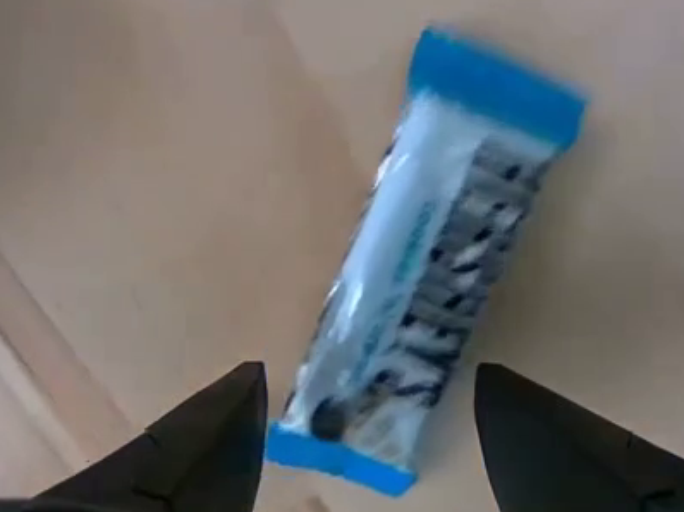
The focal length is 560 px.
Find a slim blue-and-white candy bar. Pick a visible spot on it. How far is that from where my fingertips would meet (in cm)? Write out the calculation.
Where the fingertips would meet: pixel (378, 392), depth ≈ 11.0 cm
Slim blue-and-white candy bar: pixel (488, 124), depth ≈ 9.9 cm
Ahead = object depth - fingertip depth = 9.9 - 11.0 = -1.1 cm
Right of the fingertips ≈ 1.9 cm
Down from the fingertips ≈ -5.0 cm
Total distance = √(ahead² + right² + down²) = √((-1.1)² + 1.9² + (-5.0)²) = 5.5 cm
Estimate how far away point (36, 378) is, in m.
0.126
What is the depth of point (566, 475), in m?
0.073
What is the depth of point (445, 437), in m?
0.123
